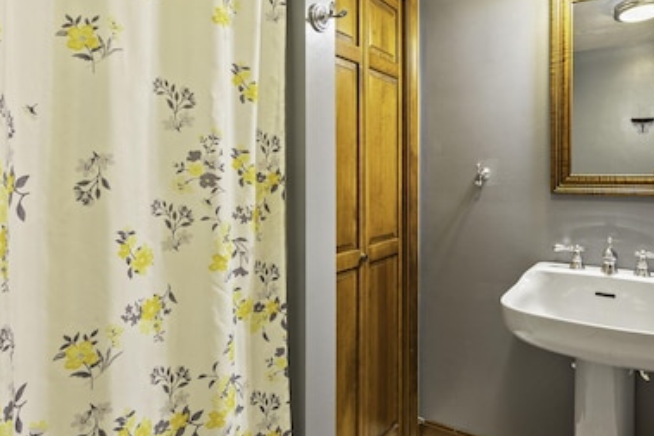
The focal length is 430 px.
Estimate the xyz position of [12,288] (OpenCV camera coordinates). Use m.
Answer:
(-0.46, 0.10, 0.76)

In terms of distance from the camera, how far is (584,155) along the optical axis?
5.02 ft

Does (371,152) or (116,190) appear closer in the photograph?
(116,190)

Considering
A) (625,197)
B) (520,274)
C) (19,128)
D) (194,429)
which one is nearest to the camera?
(19,128)

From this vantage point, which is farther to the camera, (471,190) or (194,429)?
(471,190)

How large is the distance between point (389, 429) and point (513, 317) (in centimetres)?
98

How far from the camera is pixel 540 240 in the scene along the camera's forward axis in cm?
168

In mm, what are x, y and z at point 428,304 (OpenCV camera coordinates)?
(510, 413, 2057)

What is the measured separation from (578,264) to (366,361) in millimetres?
944

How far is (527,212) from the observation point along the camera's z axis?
1706 millimetres

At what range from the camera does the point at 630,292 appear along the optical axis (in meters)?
1.41

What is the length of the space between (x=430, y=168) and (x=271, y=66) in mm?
1110

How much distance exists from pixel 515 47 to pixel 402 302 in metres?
1.26

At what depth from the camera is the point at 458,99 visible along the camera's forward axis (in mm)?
1852

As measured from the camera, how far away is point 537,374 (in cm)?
176

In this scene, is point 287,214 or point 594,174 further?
point 594,174

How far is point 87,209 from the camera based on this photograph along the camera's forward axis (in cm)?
81

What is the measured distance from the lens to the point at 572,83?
1526mm

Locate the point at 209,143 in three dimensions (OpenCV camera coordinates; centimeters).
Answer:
(-23, -16, 94)

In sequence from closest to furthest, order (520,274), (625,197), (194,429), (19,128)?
(19,128) < (194,429) < (625,197) < (520,274)

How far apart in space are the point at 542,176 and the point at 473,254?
469mm

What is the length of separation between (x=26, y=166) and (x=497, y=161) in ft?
5.20

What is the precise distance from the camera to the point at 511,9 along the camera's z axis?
165 centimetres
